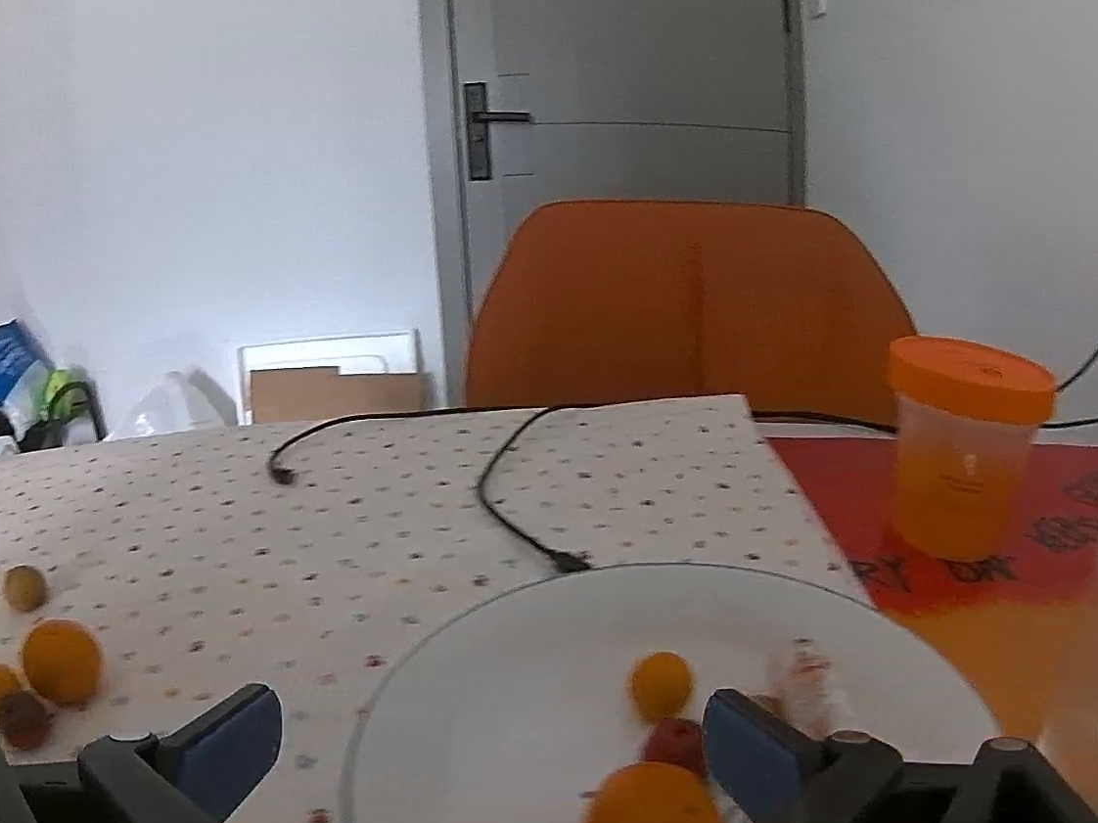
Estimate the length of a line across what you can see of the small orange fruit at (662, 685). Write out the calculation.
True size: about 2.4 cm
Endpoints: (627, 696), (694, 677)
Apparent size = sqrt((694 - 627)^2 + (696 - 677)^2) = 70 px
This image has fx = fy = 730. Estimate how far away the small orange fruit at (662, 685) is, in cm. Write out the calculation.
Distance from the camera = focal length * true size / apparent size = 730 * 2.4 / 70 = 25.0 cm
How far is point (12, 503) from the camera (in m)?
0.480
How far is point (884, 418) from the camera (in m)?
0.626
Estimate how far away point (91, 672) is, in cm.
27.7
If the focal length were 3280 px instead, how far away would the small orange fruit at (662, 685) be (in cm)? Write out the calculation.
Distance from the camera = focal length * true size / apparent size = 3280 * 2.4 / 70 = 112.5 cm
